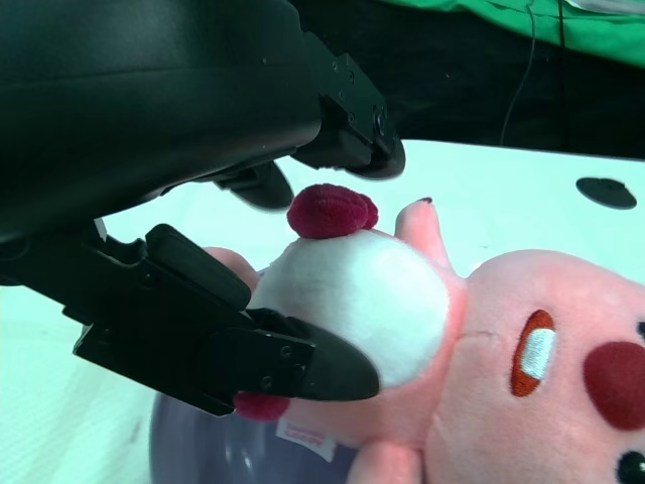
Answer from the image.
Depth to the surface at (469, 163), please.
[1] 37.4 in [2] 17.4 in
[2] 17.4 in
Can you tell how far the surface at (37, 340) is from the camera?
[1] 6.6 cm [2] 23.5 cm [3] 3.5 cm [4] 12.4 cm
[2] 23.5 cm
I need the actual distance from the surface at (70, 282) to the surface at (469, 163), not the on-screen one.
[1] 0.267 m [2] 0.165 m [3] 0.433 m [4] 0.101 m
[3] 0.433 m
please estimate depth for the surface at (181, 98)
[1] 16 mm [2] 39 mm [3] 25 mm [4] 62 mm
[4] 62 mm
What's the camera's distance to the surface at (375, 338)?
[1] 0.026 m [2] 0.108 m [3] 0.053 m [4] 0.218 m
[2] 0.108 m
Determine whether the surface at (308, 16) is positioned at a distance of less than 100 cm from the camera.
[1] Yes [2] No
[1] Yes
